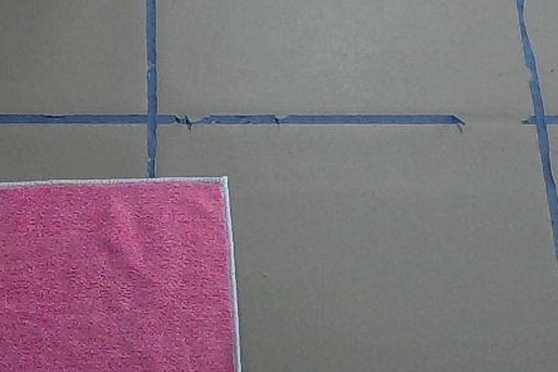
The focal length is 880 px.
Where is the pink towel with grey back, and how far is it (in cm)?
(98, 303), 82.5 cm
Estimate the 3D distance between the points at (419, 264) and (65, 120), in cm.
37.9
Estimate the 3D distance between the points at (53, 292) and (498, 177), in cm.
45.7
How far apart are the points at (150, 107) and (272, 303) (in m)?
0.24
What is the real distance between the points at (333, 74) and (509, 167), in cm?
20.1
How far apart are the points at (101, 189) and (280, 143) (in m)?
0.19
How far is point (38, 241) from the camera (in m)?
0.85
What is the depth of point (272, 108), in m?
0.90
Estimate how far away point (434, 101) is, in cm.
90.7
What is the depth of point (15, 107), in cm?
90.1
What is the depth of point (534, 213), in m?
0.86
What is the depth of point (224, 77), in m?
0.92
